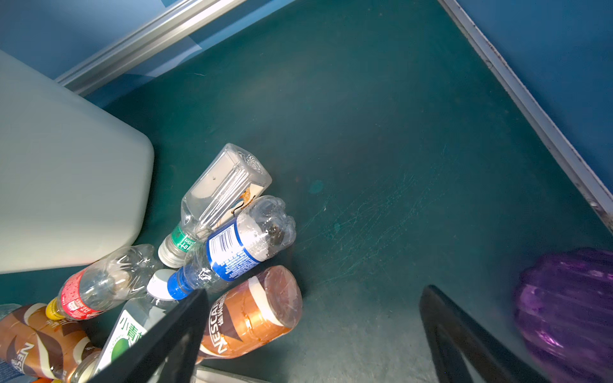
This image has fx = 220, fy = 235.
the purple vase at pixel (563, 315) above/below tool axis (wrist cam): 2.5 inches down
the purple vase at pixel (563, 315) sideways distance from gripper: 7.1 inches to the right
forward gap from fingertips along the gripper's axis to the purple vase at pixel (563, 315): 1.2 inches
